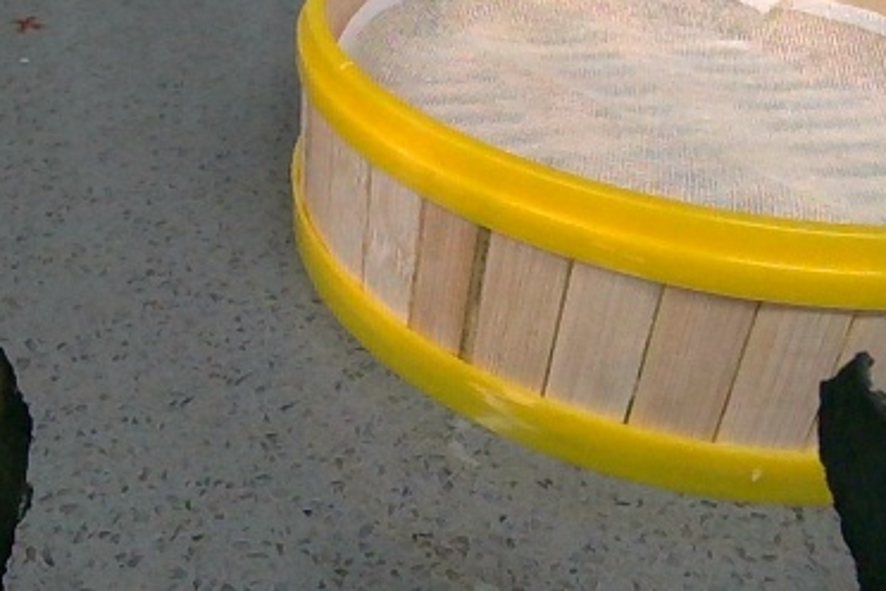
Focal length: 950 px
[request] How far apart are the fingertips and the steamer basket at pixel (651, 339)? Tell me briefly.
[reply] Close to 10.0 cm.
